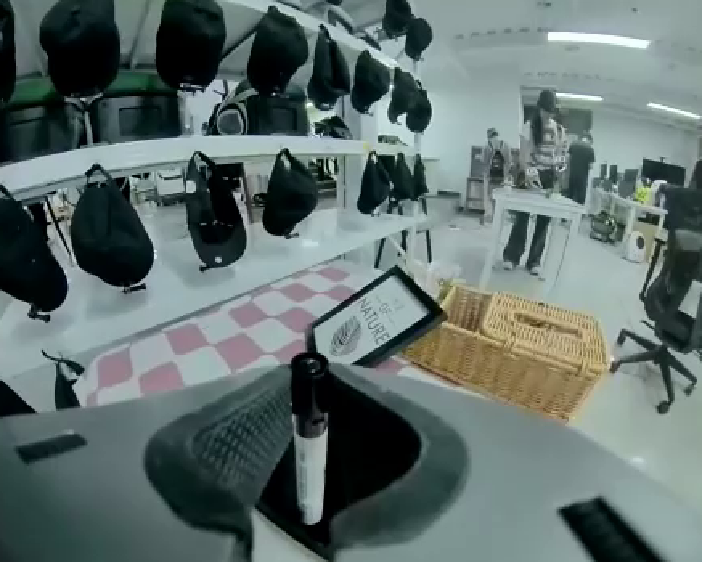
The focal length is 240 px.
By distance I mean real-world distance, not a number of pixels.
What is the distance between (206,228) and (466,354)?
55.3 centimetres

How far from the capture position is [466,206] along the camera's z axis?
13.696 feet

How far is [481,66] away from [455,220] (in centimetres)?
262.5

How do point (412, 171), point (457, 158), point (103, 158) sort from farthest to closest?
1. point (457, 158)
2. point (412, 171)
3. point (103, 158)

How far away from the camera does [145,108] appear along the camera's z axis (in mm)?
401

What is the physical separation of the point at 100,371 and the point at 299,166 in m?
0.656

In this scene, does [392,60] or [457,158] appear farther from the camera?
[457,158]

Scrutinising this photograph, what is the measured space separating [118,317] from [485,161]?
4.583 meters

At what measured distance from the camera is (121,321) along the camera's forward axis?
1.364ft

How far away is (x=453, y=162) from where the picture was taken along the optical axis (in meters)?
3.910

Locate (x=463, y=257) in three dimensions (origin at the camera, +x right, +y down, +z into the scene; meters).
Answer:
(1.193, -0.225, 2.499)

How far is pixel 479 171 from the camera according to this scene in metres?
3.753

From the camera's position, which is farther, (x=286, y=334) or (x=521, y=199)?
(x=521, y=199)

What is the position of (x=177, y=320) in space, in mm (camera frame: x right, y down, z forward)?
(-428, 112, 513)

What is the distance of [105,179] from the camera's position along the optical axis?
0.283 meters

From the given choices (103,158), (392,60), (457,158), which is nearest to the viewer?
(103,158)

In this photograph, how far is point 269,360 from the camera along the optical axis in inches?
14.74

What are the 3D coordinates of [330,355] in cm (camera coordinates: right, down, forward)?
(-2.9, 11.1, 35.6)

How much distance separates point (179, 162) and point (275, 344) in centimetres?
45.4

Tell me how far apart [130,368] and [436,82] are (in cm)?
504.4

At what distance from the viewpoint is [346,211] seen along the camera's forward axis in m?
1.544

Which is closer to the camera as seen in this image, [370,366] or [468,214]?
[370,366]

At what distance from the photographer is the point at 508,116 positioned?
3.072 metres
